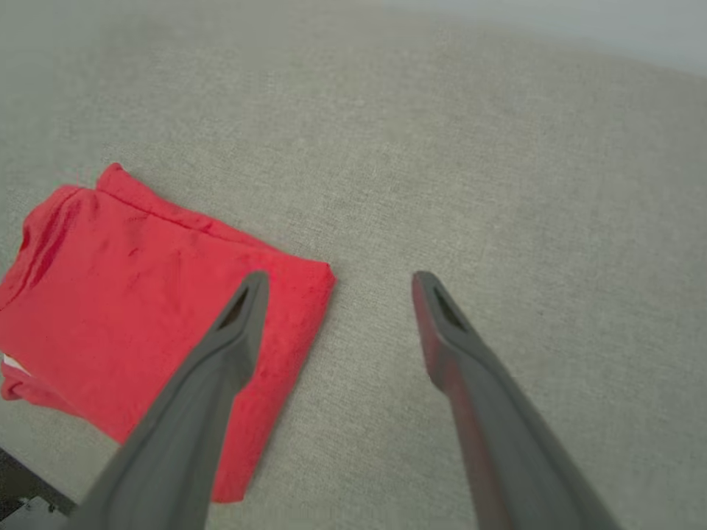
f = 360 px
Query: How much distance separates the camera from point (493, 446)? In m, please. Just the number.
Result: 0.064
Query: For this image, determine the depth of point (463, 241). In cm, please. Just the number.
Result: 25.5
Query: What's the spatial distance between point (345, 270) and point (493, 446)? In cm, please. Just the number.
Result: 19.2
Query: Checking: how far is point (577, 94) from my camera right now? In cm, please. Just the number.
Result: 30.6
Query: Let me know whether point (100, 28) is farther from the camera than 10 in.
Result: Yes.
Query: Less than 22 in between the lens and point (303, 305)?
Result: Yes.
